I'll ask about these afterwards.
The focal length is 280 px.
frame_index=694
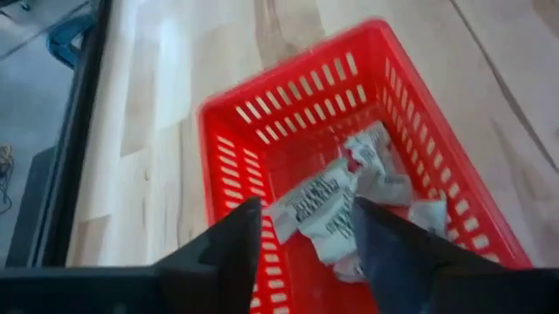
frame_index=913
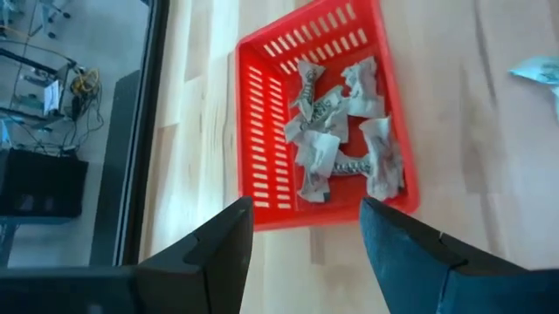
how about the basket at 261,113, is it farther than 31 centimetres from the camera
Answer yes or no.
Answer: no
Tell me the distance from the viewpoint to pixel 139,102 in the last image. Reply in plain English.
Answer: The range from the camera to pixel 139,102 in the last image is 37.3 centimetres.
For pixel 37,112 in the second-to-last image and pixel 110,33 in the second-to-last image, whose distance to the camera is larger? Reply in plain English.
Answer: Comparing pixel 110,33 in the second-to-last image and pixel 37,112 in the second-to-last image, the more distant object is pixel 37,112 in the second-to-last image.
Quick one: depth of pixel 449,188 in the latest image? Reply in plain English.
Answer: The depth of pixel 449,188 in the latest image is 17.8 centimetres.
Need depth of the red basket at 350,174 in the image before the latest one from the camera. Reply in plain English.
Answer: The red basket at 350,174 in the image before the latest one has a depth from the camera of 16.1 centimetres.
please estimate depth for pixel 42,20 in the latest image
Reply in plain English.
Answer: Pixel 42,20 in the latest image appears at a camera distance of 317.0 centimetres.
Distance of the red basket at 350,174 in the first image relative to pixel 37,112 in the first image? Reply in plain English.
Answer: Straight-line distance, pixel 37,112 in the first image to the red basket at 350,174 in the first image: 286.2 centimetres.
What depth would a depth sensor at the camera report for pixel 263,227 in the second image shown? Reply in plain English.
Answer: Measured from the camera, pixel 263,227 in the second image shown is 17.9 centimetres away.
